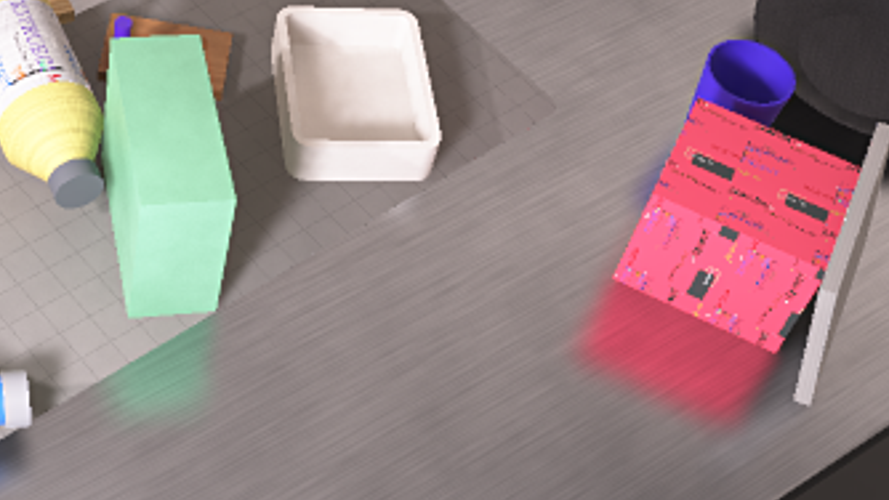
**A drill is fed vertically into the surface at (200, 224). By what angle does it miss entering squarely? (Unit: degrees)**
90

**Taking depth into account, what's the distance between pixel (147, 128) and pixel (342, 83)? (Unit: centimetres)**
21.6

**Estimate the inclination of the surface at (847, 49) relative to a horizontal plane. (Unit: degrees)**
0

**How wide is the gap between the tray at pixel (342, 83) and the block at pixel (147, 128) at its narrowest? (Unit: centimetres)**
6.1

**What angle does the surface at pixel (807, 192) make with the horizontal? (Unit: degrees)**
0

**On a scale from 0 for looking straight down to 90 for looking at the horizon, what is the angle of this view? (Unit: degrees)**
40

